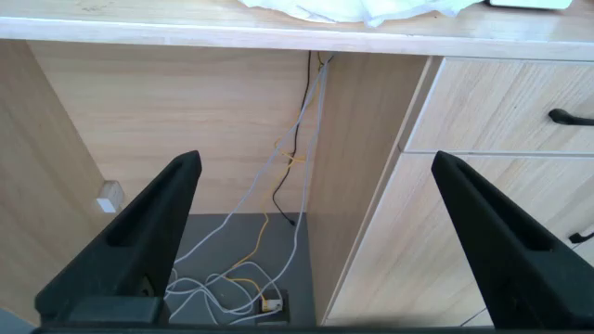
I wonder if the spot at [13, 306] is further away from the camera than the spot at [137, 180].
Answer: No.
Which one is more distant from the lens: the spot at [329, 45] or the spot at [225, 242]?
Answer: The spot at [225, 242].
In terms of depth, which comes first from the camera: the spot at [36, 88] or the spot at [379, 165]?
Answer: The spot at [379, 165].
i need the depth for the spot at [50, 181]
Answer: 74.8 centimeters.
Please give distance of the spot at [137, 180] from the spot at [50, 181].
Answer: 28.8 centimeters.
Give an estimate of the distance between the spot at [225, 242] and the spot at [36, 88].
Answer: 70.5 centimeters.
